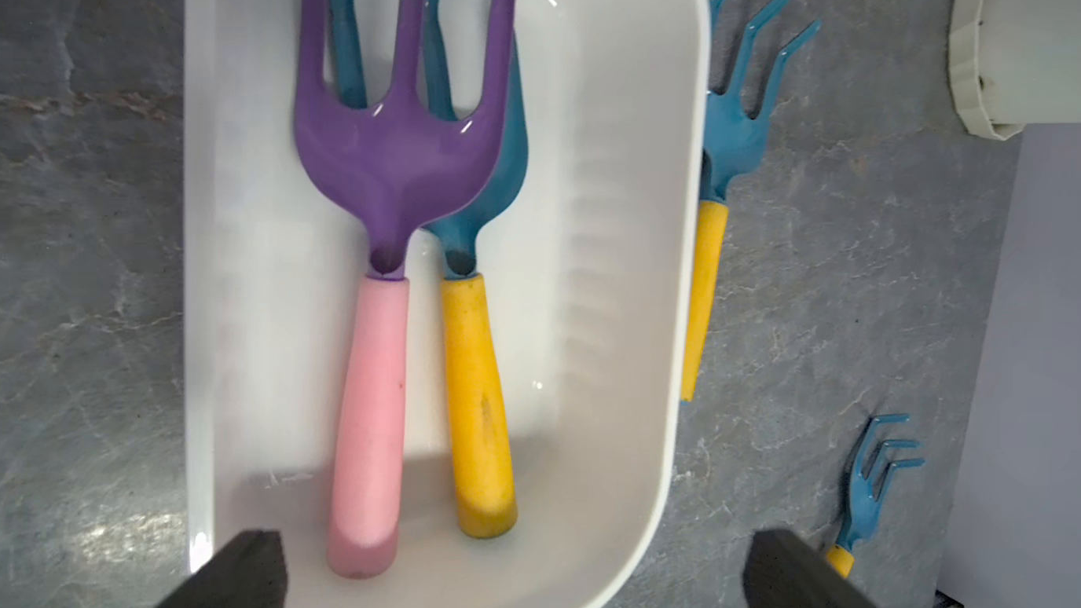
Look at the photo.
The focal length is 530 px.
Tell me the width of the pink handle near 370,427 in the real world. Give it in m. 0.022 m.
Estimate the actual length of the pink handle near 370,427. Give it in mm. 100 mm.
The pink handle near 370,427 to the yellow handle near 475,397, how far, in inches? 1.7 in.
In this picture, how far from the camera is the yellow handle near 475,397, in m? 0.207 m.
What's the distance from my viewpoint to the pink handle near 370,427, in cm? 18.3 cm.
